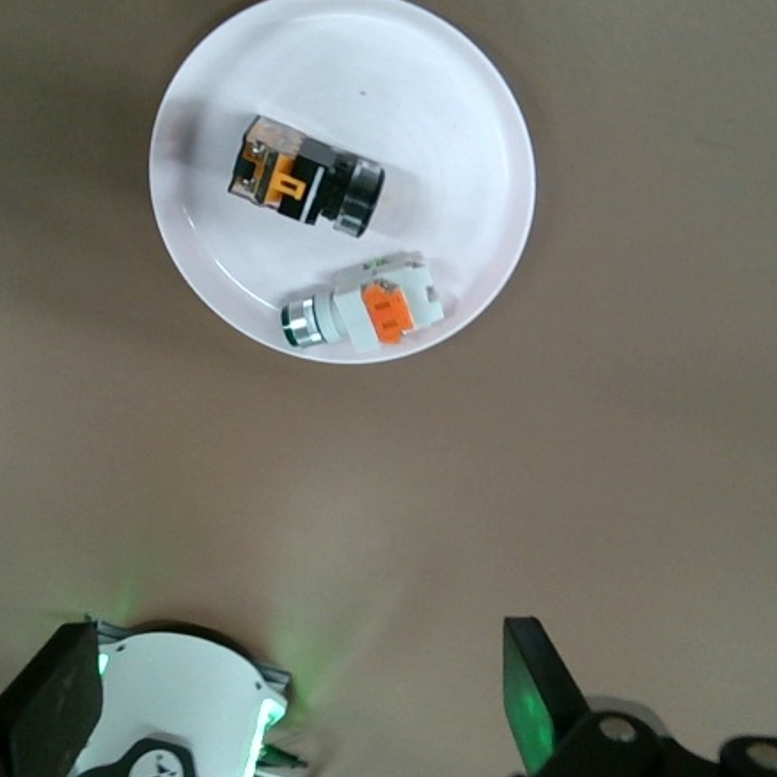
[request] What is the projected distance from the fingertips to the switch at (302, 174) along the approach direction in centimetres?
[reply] 15.7
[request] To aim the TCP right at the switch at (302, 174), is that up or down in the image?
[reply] up
